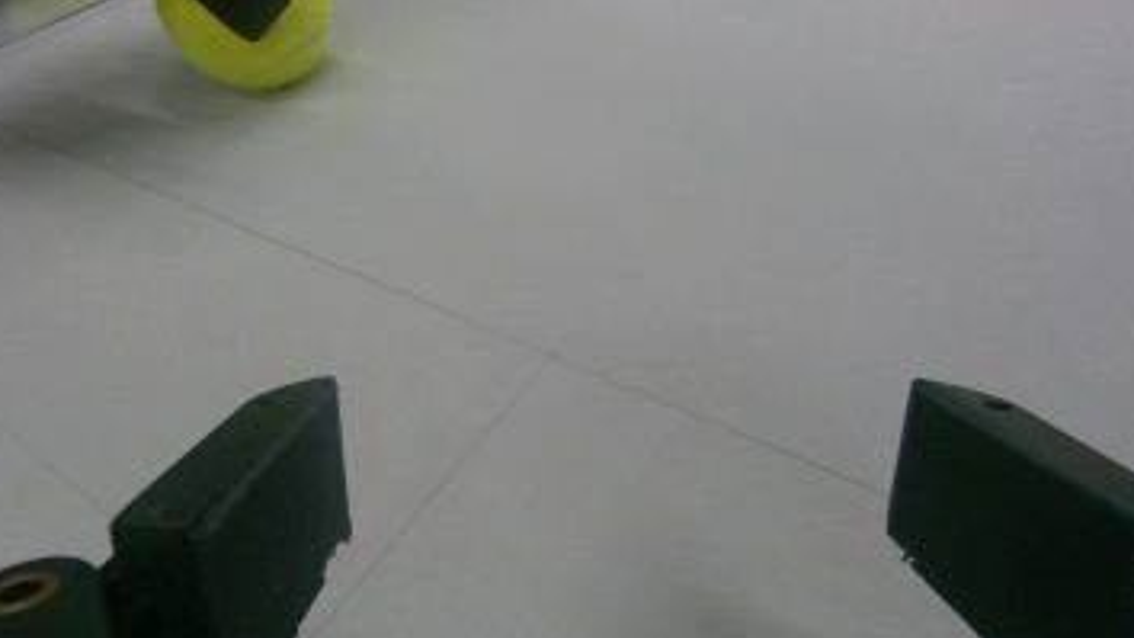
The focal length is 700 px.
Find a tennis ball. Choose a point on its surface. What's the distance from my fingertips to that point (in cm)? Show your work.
Where the fingertips would meet: at (607, 434), depth ≈ 11.2 cm
Tennis ball: at (264, 65), depth ≈ 27.6 cm
Ahead = object depth - fingertip depth = 27.6 - 11.2 = 16.4 cm
Right of the fingertips ≈ -12.4 cm
Down from the fingertips ≈ -13.5 cm
Straight-line distance = √(ahead² + right² + down²) = √(16.4² + (-12.4)² + (-13.5)²) = 24.6 cm
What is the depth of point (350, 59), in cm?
31.1
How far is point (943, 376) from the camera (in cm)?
16.5
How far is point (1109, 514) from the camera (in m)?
0.063
